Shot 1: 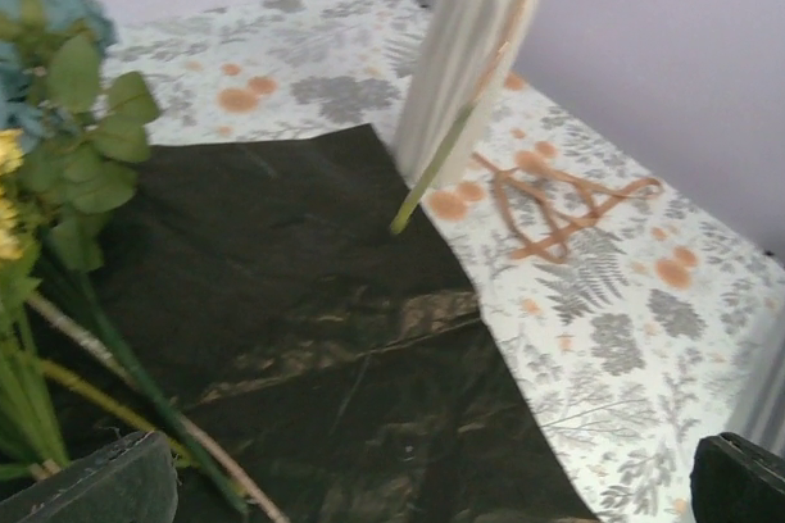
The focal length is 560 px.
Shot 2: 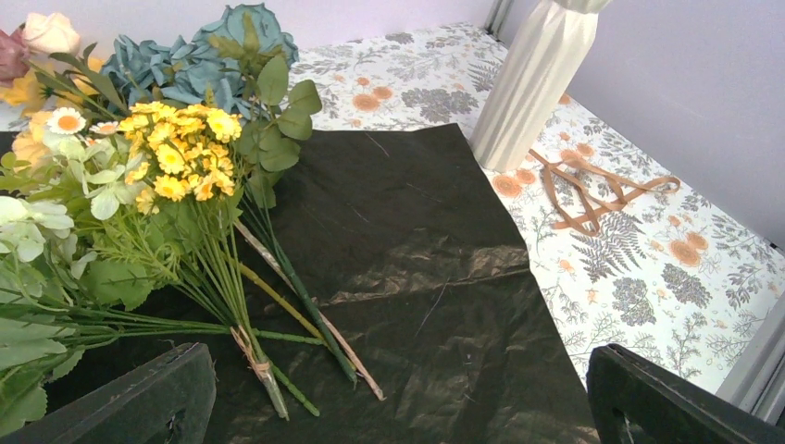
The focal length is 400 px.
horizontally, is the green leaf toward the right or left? Left.
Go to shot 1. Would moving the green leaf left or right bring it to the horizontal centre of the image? Right.
